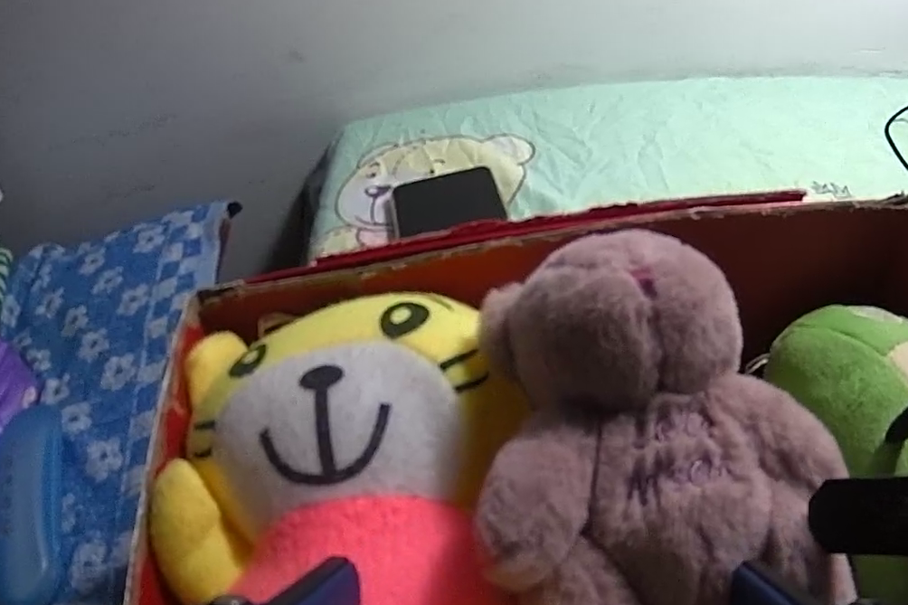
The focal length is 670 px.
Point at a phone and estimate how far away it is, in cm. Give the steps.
Pixel: (447, 200)
Edges: (386, 212), (499, 191)
Apparent size = sqrt((499 - 386)**2 + (212 - 191)**2) = 115 px
True size ~ 8.0 cm
Depth = focal length * true size / apparent size = 670 * 8.0 / 115 = 46.6 cm
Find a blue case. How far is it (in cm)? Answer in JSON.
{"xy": [22, 510], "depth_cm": 30.4}
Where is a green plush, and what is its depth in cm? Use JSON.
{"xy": [872, 401], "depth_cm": 20.6}
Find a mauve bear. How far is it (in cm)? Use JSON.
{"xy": [646, 438], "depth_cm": 15.9}
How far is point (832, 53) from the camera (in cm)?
56.6
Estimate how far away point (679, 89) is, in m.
0.557
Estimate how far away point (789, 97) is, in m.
0.546
